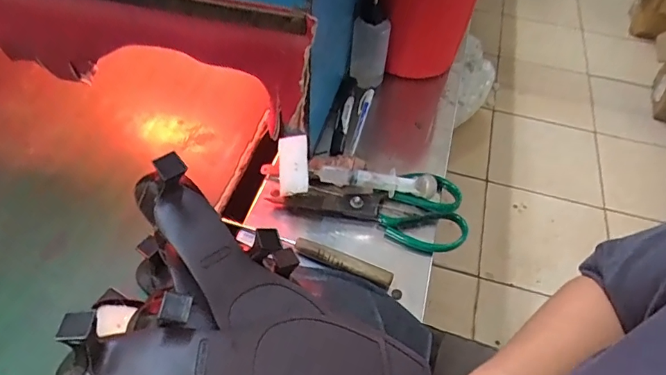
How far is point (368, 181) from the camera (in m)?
0.494
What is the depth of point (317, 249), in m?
0.459
